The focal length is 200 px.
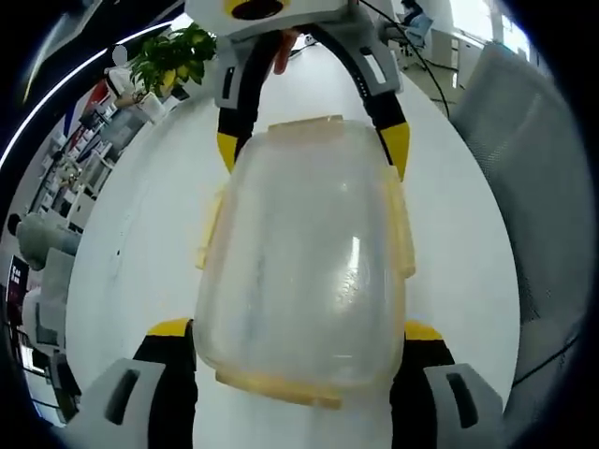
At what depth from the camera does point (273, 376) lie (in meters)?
0.069

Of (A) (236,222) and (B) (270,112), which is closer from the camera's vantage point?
(A) (236,222)

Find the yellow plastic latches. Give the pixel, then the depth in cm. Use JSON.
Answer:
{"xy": [402, 225], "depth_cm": 8.9}

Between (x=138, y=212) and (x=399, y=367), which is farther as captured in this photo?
(x=138, y=212)

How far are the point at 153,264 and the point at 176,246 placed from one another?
0.171 feet

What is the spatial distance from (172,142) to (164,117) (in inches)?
17.21

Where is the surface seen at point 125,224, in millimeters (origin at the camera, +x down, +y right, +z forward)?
(-17, -364, 307)

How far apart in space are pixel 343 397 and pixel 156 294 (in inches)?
9.65

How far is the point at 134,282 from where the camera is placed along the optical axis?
22.4 cm

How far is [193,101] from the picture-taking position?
0.543 m

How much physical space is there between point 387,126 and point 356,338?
12.2 cm

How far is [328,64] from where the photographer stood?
377mm

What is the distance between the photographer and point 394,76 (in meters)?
0.082

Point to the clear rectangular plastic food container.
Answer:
(299, 262)

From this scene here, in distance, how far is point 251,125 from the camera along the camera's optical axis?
0.141 m

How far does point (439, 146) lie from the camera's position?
0.591 feet

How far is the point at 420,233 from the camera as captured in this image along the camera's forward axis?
0.489 feet

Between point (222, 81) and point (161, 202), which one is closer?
point (222, 81)

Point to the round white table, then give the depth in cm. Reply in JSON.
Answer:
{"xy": [141, 242], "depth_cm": 25.5}

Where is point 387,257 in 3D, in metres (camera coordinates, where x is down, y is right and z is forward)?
(0.012, 0.042, 0.084)
